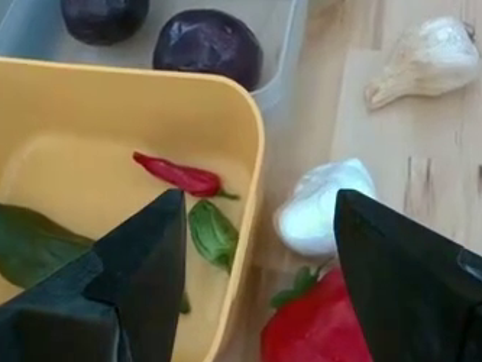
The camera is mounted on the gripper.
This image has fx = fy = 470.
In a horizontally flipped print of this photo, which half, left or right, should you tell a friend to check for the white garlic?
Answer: left
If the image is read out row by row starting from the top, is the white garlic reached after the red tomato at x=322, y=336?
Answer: no
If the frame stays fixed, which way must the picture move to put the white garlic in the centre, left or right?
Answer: left
